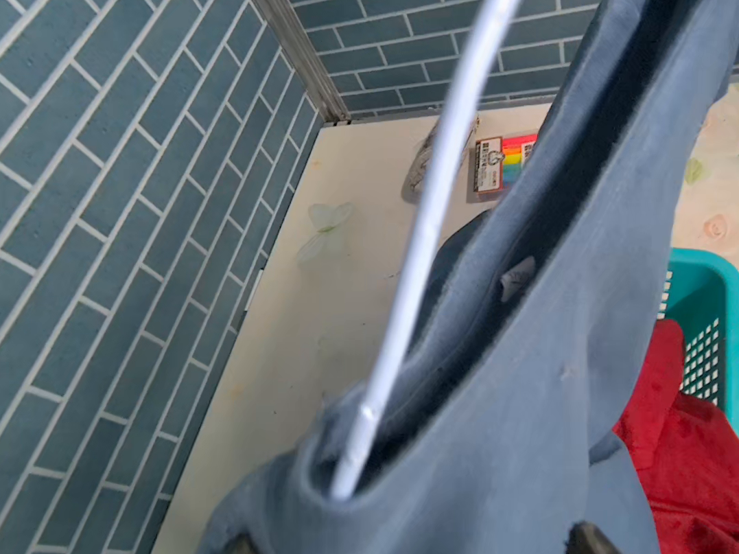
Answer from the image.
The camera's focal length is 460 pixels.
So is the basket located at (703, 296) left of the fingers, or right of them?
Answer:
Relative to the end effector, the basket located at (703, 296) falls on the right.
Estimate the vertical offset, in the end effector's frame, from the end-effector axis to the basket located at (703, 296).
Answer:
For the arm to point straight at the basket located at (703, 296), its up/down shift in the gripper's frame is 11.2 centimetres down.
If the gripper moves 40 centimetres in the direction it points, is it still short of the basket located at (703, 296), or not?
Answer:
No.
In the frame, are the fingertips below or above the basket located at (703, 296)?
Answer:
The fingertips appear below the basket located at (703, 296) in the frame.
